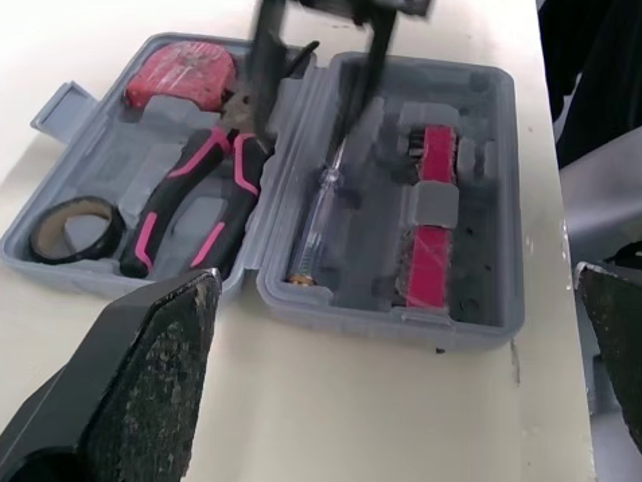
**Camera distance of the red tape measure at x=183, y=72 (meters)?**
0.33 meters

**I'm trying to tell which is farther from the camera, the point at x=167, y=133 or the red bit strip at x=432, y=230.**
The point at x=167, y=133

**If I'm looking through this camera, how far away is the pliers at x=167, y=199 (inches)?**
10 inches

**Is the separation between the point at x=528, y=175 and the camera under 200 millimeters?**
No

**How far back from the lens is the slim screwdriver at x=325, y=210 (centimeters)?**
27 centimeters

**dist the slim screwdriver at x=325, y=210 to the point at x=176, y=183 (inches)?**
3 inches

